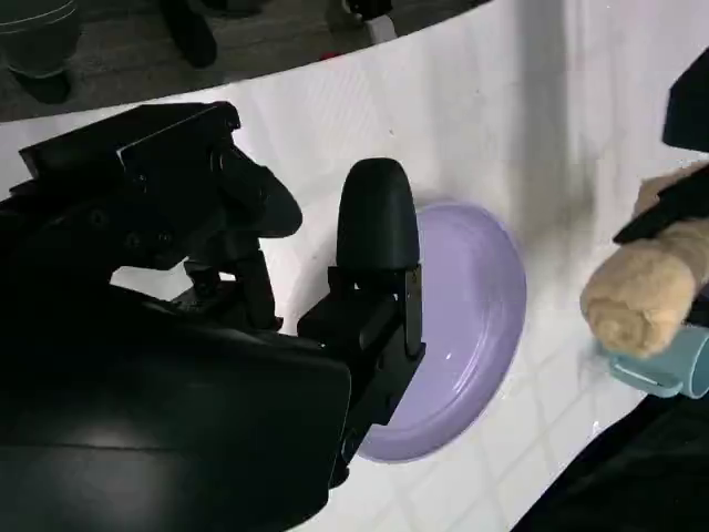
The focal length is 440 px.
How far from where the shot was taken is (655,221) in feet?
0.938

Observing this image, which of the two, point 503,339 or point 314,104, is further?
point 503,339

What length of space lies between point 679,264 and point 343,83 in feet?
0.777

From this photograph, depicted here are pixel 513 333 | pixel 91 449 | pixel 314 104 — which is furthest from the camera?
pixel 513 333

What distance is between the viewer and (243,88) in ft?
0.743

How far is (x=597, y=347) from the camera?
48.6 centimetres

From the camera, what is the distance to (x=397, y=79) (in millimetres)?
274

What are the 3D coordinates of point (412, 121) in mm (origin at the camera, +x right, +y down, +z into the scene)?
(38, -98, 285)

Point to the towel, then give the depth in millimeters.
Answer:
(648,283), 271 millimeters

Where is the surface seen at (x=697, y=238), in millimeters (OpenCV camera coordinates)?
(219, -20, 275)

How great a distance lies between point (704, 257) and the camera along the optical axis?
27.4 cm

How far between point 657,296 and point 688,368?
8.44 inches

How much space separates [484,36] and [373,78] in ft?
0.328

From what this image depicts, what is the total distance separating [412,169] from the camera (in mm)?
291

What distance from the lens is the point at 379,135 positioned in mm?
274

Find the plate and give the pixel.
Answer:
(471, 321)

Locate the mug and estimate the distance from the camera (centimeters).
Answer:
[676,371], 42.4 centimeters

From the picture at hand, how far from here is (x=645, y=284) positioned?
27.2cm

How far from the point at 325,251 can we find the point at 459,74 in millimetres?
155

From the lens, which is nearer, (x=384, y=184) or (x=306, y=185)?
(x=384, y=184)
